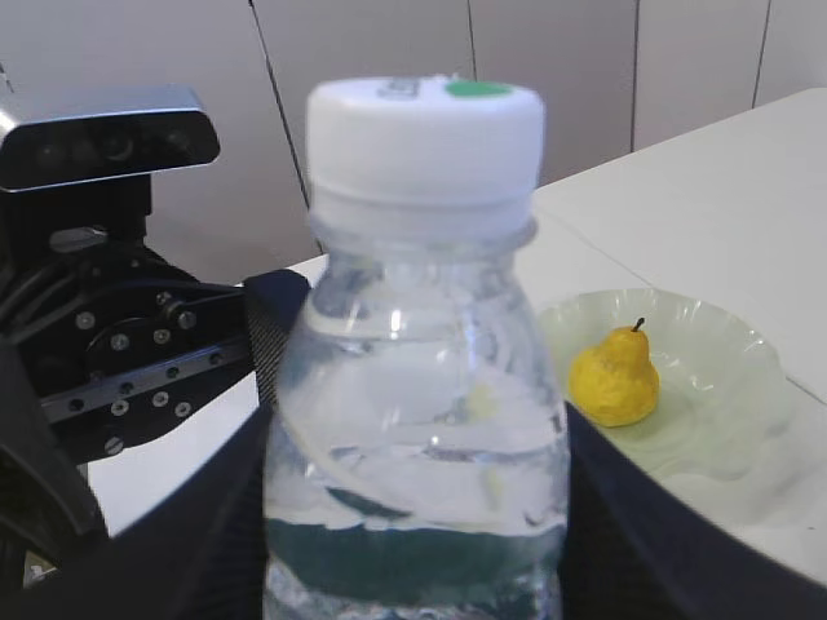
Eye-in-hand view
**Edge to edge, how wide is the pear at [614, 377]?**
0.075m.

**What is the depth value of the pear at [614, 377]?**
0.547m.

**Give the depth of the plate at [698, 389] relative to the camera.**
0.595m.

